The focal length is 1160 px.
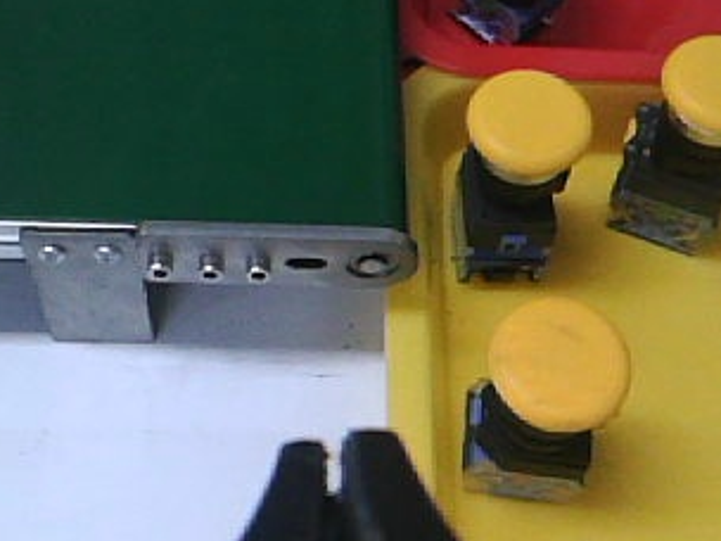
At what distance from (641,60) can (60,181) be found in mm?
211

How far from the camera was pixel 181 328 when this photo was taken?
0.39 meters

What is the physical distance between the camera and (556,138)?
1.125ft

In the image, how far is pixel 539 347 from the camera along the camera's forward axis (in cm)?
31.2

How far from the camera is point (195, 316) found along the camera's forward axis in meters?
0.39

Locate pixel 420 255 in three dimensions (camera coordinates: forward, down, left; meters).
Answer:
(0.368, -0.005, -0.019)

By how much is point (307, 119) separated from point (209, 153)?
1.24 inches

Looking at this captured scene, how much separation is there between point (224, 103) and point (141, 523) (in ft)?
0.43

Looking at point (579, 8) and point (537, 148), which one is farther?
point (579, 8)

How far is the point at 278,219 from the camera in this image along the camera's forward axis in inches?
13.07

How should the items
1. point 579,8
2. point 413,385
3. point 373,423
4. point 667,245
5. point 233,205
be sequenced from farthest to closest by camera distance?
point 579,8, point 667,245, point 373,423, point 413,385, point 233,205

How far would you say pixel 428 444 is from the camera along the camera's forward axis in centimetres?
34.8

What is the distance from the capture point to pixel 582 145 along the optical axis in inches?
13.53

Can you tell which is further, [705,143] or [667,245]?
[667,245]

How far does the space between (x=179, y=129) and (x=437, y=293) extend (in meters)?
0.11

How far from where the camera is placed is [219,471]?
36.9cm

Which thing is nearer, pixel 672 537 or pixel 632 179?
pixel 672 537

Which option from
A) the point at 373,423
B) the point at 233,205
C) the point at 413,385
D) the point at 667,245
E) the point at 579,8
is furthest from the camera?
the point at 579,8

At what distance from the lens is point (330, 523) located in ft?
0.31

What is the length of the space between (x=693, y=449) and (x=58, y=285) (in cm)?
20.6

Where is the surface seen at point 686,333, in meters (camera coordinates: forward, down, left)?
(0.400, 0.021, -0.110)

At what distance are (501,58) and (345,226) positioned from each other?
0.381ft

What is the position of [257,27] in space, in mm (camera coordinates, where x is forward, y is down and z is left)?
(366, -77, 33)
